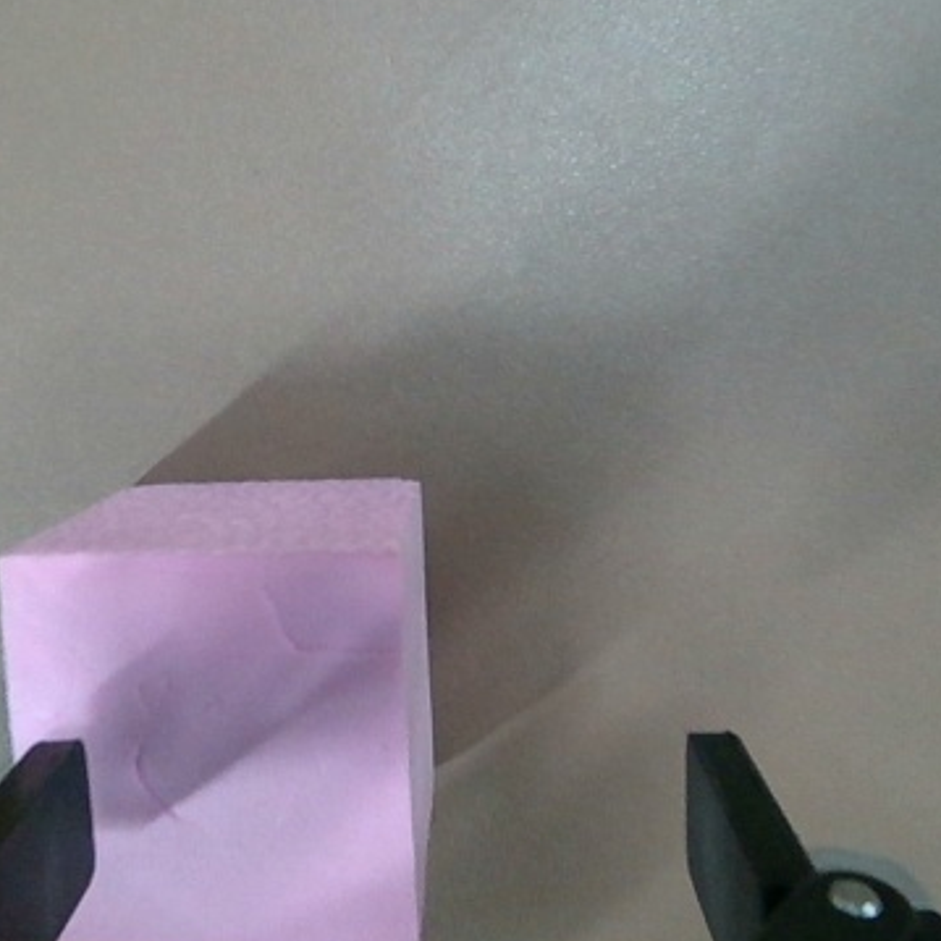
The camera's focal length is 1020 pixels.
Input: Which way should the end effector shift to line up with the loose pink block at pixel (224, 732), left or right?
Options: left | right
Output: left
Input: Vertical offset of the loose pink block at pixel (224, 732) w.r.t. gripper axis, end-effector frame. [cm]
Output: Up: 0.7 cm.
